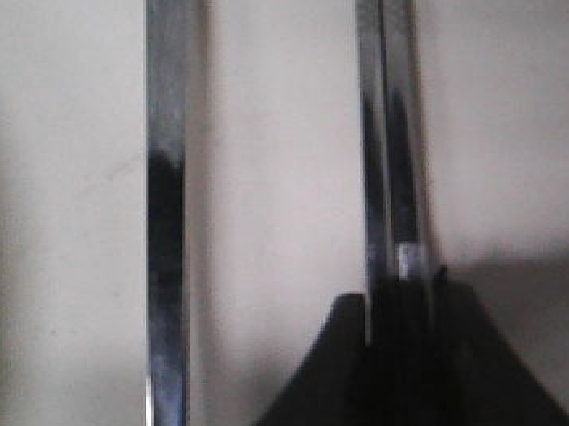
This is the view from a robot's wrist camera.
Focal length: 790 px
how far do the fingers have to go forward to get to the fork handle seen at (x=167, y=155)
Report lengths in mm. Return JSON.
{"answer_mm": 29}

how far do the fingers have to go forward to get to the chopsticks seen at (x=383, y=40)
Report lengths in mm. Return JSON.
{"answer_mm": 34}

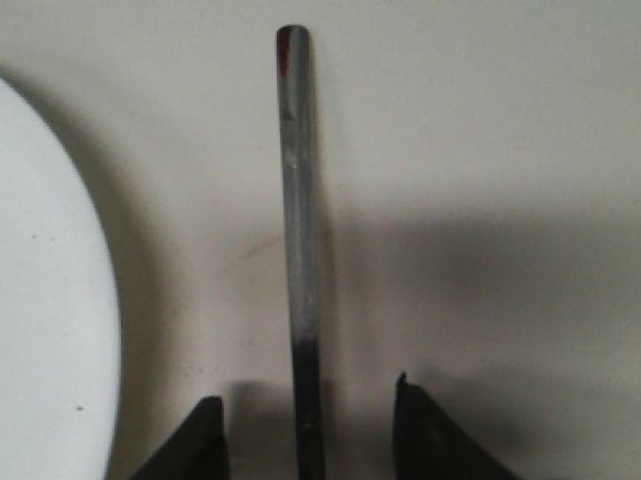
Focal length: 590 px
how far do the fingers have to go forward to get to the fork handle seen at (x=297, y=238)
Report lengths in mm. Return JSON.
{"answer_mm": 40}

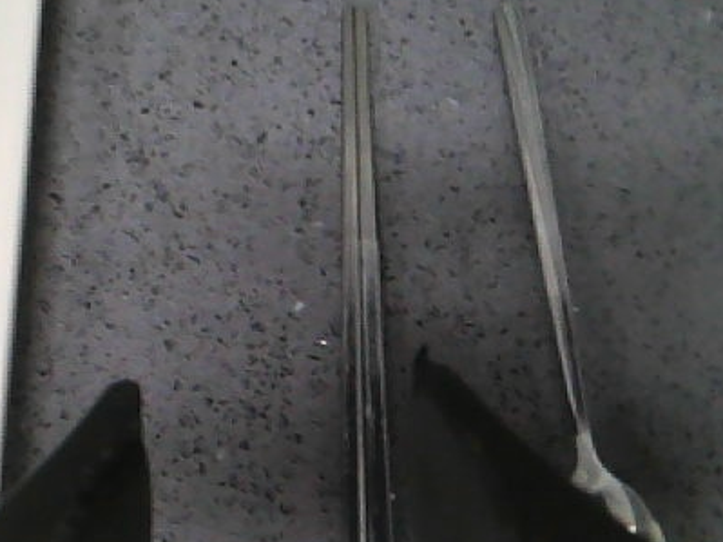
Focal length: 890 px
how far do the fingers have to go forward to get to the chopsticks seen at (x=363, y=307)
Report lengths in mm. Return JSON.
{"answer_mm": 121}

